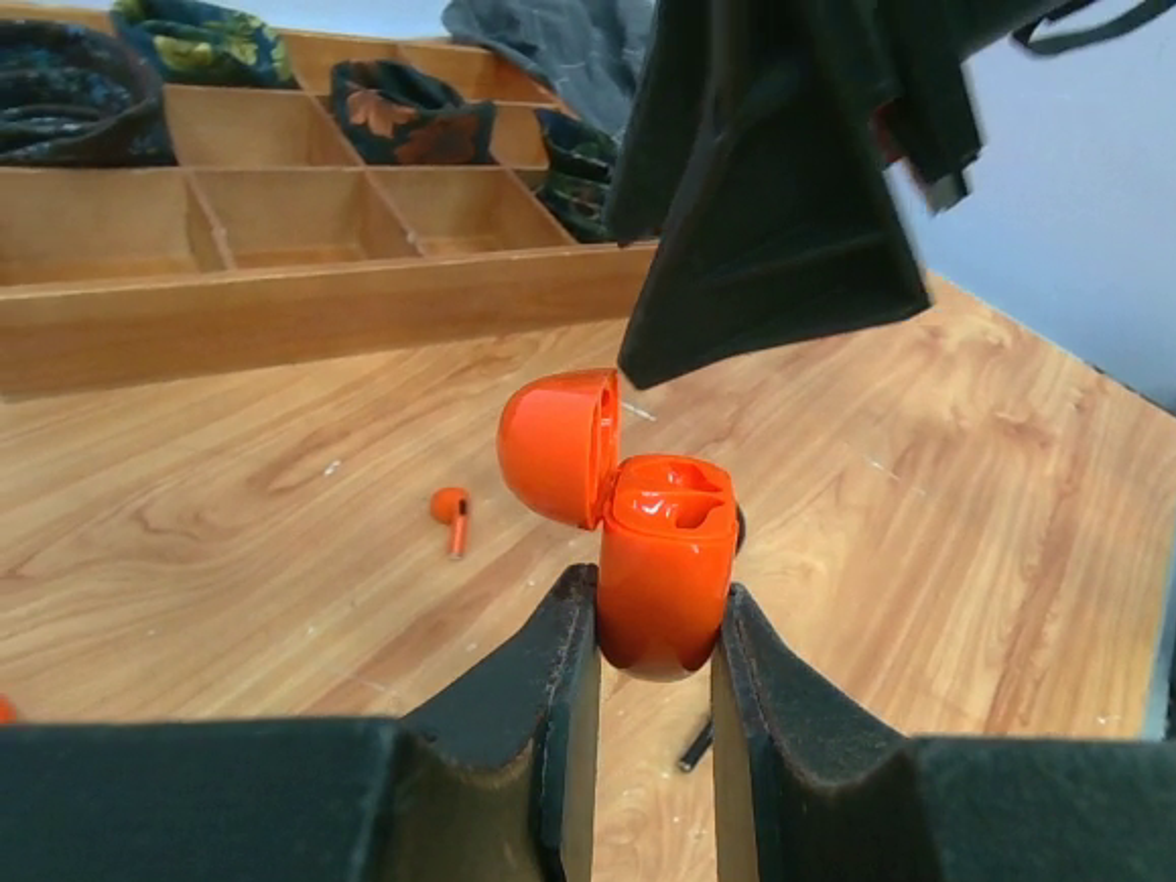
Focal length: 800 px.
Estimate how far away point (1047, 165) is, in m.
0.672
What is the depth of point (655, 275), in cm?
18.8
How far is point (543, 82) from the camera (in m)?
0.566
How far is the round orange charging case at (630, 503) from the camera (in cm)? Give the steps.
Actual size ≈ 4.7 cm
Endpoints: (559, 376), (712, 647)
Size in pixels = √((712 - 559)² + (647 - 376)²) = 311 px
Depth = focal length · actual size / size in pixels = 800 · 4.7 / 311 = 12.1 cm
